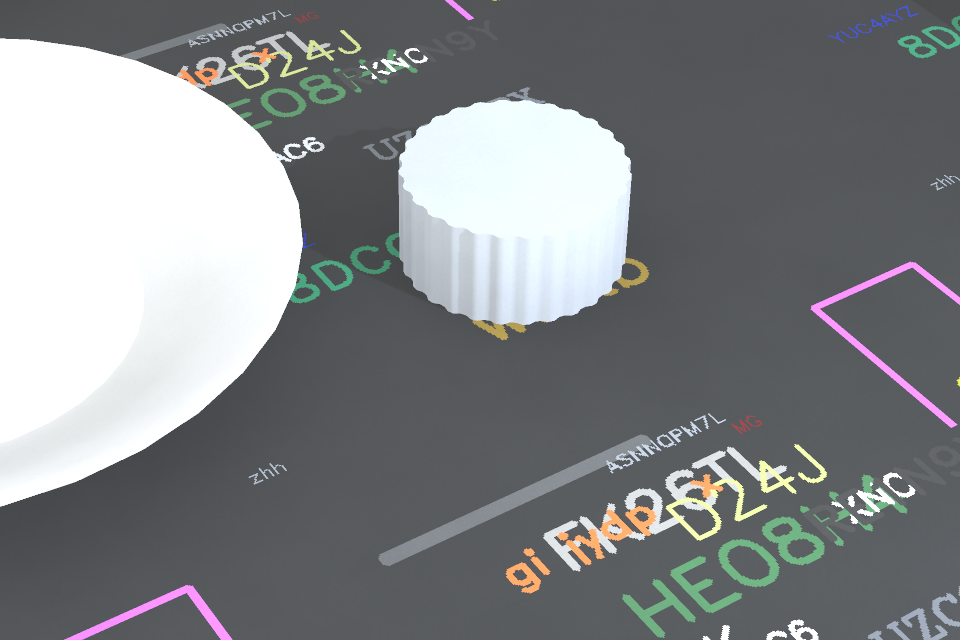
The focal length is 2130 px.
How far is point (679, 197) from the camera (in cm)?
56.9
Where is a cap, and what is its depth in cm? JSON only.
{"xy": [513, 211], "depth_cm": 51.8}
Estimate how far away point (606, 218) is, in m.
0.52
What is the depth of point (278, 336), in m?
0.52
